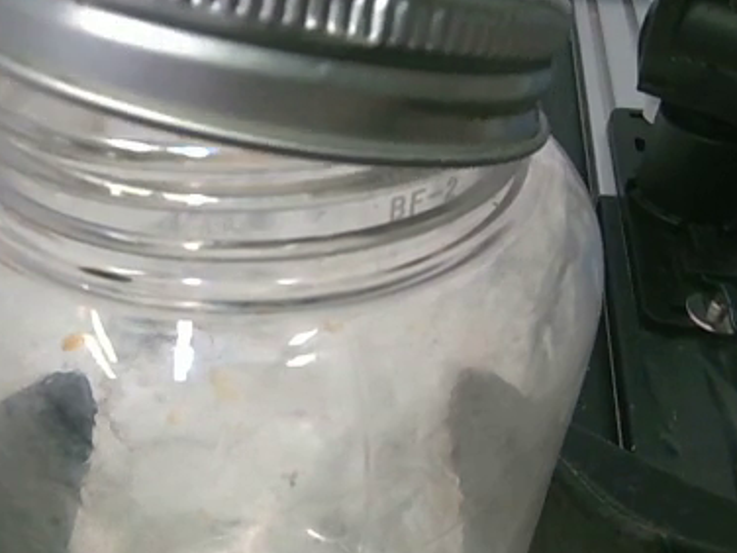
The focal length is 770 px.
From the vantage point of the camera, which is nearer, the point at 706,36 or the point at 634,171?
the point at 706,36

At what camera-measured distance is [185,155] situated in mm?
51

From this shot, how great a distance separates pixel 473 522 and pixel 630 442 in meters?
0.299

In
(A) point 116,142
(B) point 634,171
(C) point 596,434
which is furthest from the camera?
(B) point 634,171

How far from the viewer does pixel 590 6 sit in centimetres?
66.4

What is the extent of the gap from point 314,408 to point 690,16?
1.161 ft

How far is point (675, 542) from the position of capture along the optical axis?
68 mm

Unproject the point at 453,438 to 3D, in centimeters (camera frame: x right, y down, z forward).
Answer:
(0.7, 1.3, 6.1)

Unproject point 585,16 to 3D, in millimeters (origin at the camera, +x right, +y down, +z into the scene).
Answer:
(178, -215, 649)

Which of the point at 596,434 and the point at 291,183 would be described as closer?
the point at 291,183

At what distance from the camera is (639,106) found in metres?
0.547

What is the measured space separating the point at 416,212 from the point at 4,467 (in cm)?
3.8

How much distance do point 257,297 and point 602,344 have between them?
36.0cm

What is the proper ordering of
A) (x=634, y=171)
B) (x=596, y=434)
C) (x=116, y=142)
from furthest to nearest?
(x=634, y=171)
(x=596, y=434)
(x=116, y=142)

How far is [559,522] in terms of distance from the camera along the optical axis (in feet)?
0.303

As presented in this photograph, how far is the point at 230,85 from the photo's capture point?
0.162 ft

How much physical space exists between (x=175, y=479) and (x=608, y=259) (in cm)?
39.7

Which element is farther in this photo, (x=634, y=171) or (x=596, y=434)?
(x=634, y=171)

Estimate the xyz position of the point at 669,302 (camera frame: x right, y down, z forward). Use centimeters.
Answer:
(14.9, 1.3, 39.6)

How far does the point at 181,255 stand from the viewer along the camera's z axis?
0.053m

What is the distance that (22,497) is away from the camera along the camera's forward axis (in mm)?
58

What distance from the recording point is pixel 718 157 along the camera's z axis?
40.1 centimetres
